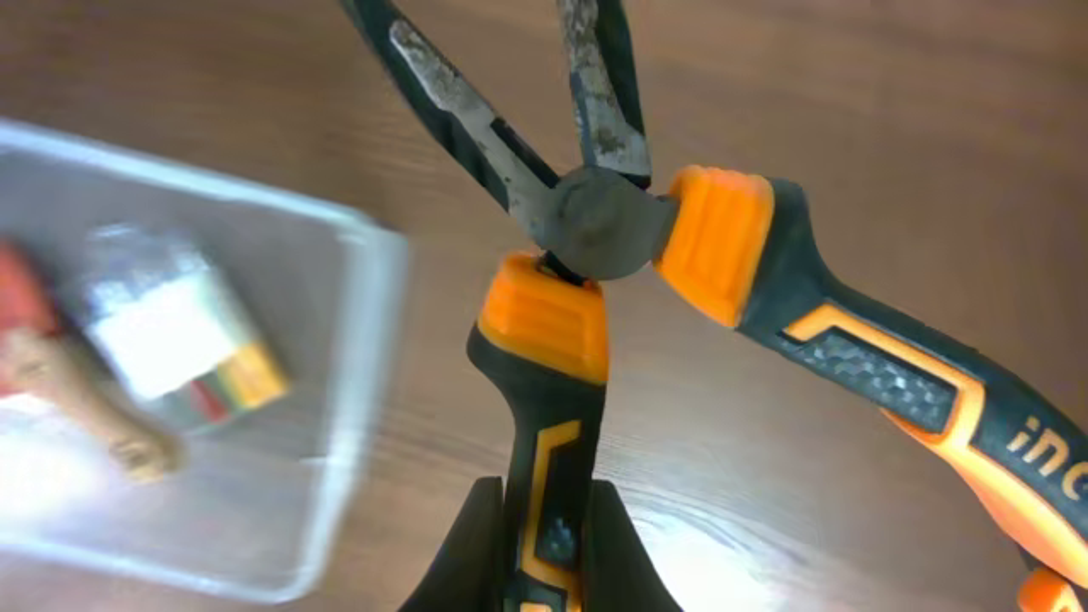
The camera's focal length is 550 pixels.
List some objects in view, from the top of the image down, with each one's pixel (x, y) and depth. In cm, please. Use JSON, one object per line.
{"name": "wooden handled tool", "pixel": [36, 359], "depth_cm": 32.7}
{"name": "white plastic bin", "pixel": [257, 504], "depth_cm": 35.6}

